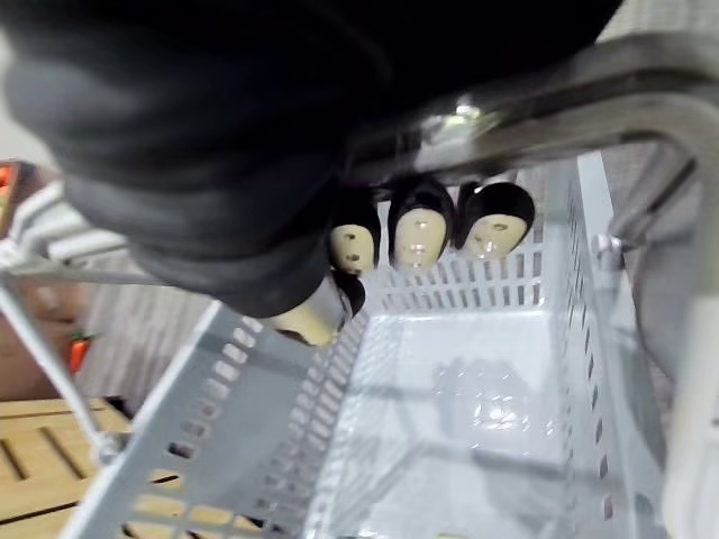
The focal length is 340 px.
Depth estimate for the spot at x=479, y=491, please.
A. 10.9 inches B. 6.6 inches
A
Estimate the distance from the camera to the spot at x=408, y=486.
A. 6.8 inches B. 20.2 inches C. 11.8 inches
C
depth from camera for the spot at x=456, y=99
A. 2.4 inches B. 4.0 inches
A
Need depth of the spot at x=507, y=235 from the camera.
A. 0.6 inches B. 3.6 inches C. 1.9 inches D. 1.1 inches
B
